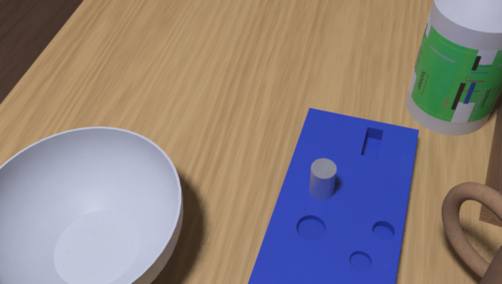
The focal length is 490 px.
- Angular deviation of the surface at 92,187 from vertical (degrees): 51
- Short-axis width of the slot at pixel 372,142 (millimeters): 12
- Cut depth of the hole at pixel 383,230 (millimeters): 7
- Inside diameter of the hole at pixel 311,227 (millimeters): 19
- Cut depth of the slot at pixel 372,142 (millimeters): 12
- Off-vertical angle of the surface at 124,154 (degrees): 26
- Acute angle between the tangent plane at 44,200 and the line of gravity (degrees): 49
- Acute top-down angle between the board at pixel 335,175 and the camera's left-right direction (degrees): 72
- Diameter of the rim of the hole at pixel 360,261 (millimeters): 14
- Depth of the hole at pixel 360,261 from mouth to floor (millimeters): 4
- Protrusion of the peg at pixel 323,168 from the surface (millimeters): 26
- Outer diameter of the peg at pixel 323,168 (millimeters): 17
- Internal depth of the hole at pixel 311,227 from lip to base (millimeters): 5
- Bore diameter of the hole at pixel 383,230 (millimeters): 14
